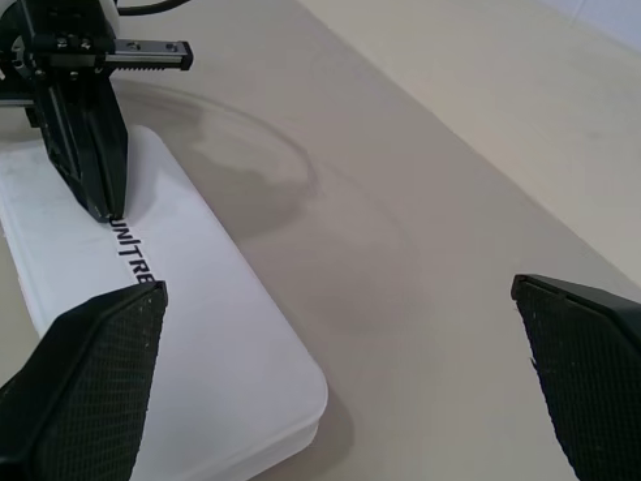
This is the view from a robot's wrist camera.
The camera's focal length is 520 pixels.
Comparing pixel 250,433 with pixel 517,194, the object at greater depth is pixel 517,194.
In this image, the depth of pixel 107,52 is roughly 23.4 centimetres.
The distance from the camera to pixel 606,406 comes out to 7.3 centimetres.
Along the camera's viewing axis, pixel 59,73 is 23.3 centimetres out.
A straight line from pixel 59,73 to pixel 606,406 would be 25.0 centimetres long.
